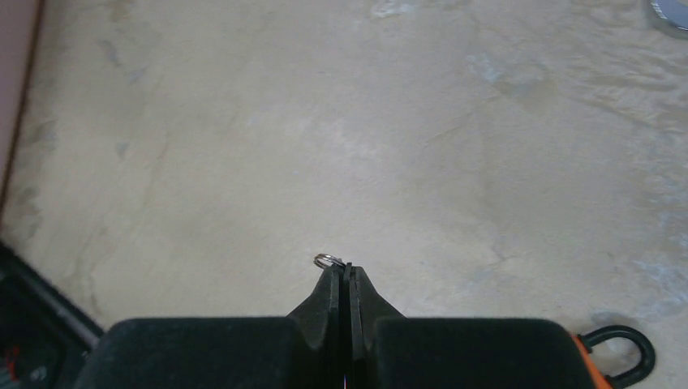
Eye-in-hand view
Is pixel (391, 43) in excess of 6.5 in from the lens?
yep

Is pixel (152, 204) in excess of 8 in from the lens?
yep

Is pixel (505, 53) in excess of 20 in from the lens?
nope

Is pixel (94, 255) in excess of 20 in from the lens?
nope

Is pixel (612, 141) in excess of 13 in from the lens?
nope

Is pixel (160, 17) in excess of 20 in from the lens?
nope

